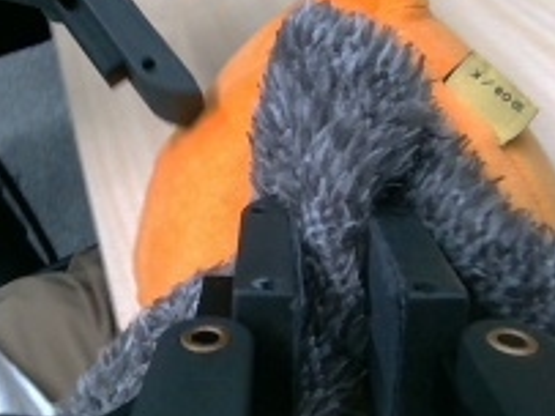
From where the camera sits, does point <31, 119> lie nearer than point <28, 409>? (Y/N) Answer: N
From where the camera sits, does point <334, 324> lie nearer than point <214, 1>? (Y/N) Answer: Y
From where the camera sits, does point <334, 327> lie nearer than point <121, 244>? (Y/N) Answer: Y
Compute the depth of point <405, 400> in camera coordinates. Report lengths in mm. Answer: 68 mm
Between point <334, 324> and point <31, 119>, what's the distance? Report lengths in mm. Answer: 1577 mm
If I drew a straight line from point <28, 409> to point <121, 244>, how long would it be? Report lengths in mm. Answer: 111 mm
